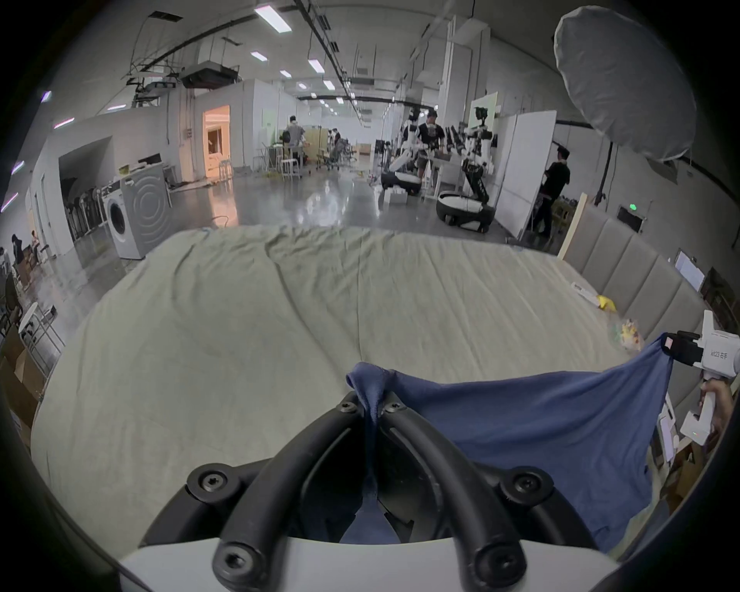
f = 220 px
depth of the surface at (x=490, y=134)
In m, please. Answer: Roughly 1.682m.
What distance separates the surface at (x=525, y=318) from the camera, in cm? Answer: Roughly 48.0cm.
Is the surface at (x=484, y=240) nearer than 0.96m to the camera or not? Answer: No.
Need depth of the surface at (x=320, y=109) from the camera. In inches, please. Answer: Roughly 188.6in.
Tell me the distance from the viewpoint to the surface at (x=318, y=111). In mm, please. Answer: Roughly 4828mm.
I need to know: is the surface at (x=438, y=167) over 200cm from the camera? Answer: Yes.
